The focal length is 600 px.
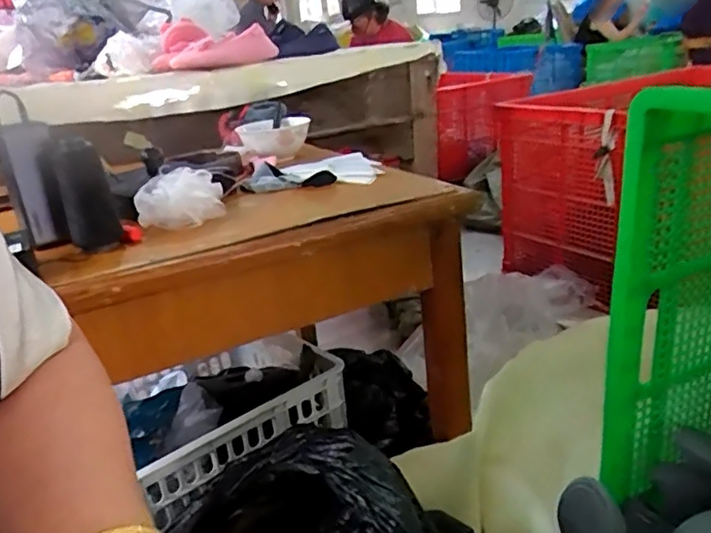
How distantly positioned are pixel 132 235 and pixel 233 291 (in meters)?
0.141

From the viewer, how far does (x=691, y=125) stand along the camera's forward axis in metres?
0.676

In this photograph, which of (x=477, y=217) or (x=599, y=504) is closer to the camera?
(x=599, y=504)

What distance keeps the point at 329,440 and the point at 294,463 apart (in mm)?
47

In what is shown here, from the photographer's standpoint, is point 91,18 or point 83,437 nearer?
point 83,437

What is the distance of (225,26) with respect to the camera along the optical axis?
198.0cm

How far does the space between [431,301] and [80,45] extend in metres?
1.313

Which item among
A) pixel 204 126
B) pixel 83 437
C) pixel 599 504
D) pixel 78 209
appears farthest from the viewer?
pixel 204 126

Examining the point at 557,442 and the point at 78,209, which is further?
the point at 557,442

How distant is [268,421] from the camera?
0.894 m

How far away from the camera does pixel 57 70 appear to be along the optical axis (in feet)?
5.161

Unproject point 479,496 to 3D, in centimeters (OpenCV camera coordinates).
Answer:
(21.0, 39.1, 101.4)

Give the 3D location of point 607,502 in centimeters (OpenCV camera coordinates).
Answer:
(29.1, 27.3, 69.0)

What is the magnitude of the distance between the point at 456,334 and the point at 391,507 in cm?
25.4

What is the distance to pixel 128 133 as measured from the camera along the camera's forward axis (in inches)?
45.57

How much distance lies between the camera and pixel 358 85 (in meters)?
1.370

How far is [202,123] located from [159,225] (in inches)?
21.15

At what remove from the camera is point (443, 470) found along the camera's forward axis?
104.8 centimetres

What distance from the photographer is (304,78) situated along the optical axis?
49.88 inches

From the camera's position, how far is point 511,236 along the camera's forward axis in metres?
1.890

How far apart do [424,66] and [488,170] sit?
989mm

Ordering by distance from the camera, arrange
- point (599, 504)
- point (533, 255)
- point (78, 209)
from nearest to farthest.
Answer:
point (78, 209) → point (599, 504) → point (533, 255)

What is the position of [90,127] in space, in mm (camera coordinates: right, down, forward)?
(-522, -274, 1178)
